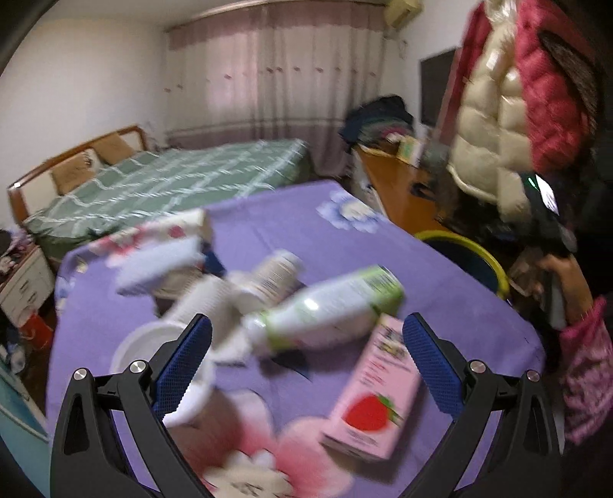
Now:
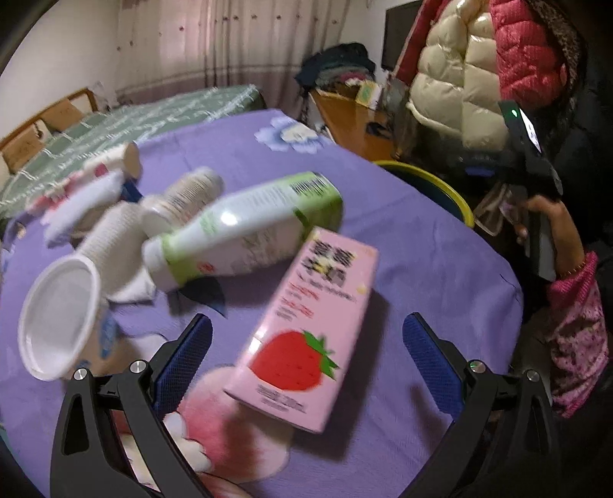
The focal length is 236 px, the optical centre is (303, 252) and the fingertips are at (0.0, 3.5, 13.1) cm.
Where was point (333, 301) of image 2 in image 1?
[398, 373]
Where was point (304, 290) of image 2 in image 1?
[378, 365]
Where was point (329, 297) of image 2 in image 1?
[395, 370]
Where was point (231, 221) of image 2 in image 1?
[323, 312]
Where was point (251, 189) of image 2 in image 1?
[335, 282]
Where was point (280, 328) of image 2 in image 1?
[362, 392]
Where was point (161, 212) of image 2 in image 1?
[256, 294]
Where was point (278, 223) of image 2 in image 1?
[359, 314]
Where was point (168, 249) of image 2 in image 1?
[270, 330]
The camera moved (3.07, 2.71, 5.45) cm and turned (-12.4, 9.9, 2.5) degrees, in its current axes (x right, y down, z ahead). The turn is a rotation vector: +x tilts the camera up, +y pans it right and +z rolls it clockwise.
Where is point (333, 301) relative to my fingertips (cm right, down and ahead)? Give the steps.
Same point in image 1: (398, 373)
Lens distortion: too large to triangulate
Estimated depth: about 12.7 cm
Right of the camera = (x - centre x) * depth / focal length = (333 - 303) * 12.7 / 236 = 1.6 cm
Down from the camera = (y - centre y) * depth / focal length = (301 - 252) * 12.7 / 236 = 2.6 cm
From the fingertips = (right, down, depth) - fingertips = (1.6, 2.6, 12.7) - (0.0, 3.5, 13.1) = (1.6, -0.9, -0.4) cm
Between the fingers? yes
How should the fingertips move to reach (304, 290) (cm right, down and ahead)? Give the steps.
Same point in image 1: (378, 365)
Lens distortion: too large to triangulate
Estimated depth: about 12.9 cm
Right of the camera = (x - centre x) * depth / focal length = (304 - 303) * 12.9 / 236 = 0.1 cm
Down from the camera = (y - centre y) * depth / focal length = (290 - 252) * 12.9 / 236 = 2.1 cm
From the fingertips = (right, down, depth) - fingertips = (0.1, 2.1, 12.9) - (0.0, 3.5, 13.1) = (0.1, -1.4, -0.2) cm
Between the fingers? maybe
